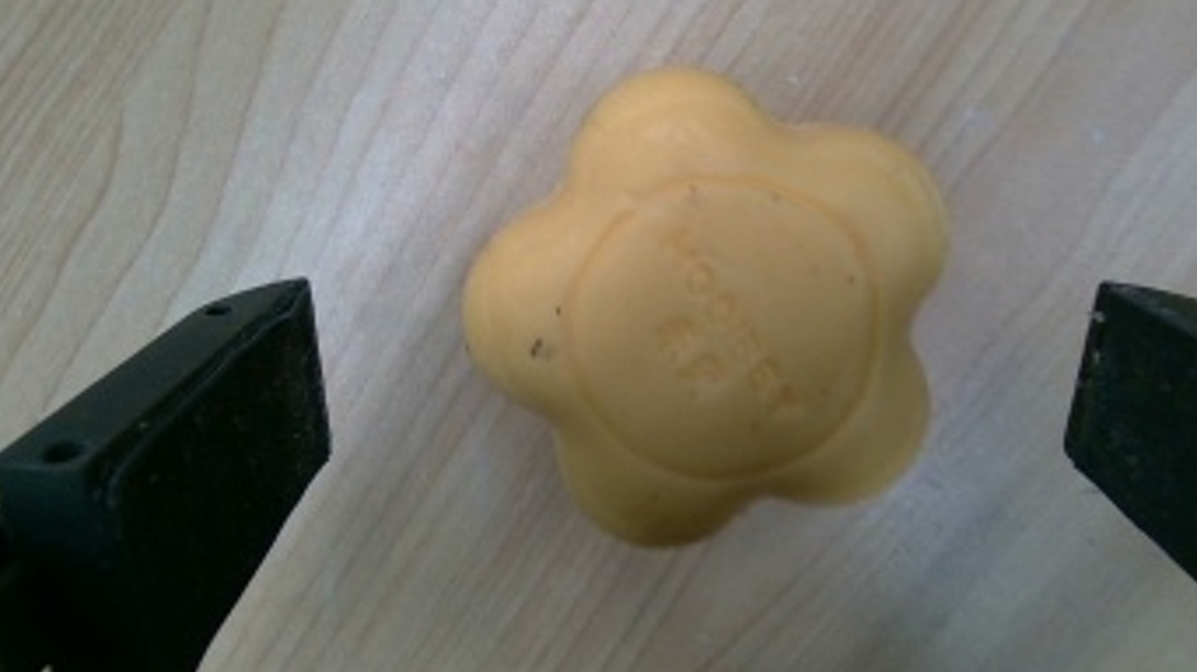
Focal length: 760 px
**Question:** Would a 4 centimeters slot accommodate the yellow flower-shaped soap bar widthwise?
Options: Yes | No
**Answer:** No

